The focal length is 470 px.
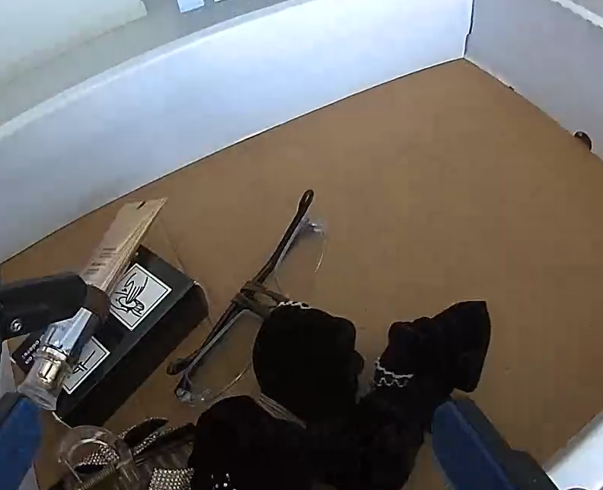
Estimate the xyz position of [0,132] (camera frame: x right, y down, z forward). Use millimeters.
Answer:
(-184, -72, 241)

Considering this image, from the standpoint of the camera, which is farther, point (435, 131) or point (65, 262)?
point (435, 131)

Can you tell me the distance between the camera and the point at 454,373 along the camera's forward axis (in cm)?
19.2

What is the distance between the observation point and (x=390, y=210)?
29.2 centimetres

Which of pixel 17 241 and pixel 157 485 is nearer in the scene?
pixel 157 485

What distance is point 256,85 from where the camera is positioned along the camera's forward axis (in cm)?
31.8

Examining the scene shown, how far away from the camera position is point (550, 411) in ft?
0.671

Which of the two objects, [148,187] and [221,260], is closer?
[221,260]

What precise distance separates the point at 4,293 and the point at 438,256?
0.735 ft

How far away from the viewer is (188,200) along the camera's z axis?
0.315m

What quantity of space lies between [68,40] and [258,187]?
186.9 centimetres

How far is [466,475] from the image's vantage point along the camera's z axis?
8.9cm

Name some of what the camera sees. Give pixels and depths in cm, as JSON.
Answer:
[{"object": "black velvet pouch", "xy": [264, 465], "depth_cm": 17.2}]

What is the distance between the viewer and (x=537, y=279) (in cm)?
25.1

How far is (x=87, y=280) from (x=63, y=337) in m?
0.039

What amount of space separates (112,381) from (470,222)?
0.226 meters

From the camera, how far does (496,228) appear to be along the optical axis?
27.6cm

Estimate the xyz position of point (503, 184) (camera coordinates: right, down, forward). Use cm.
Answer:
(13.9, -4.2, 29.8)
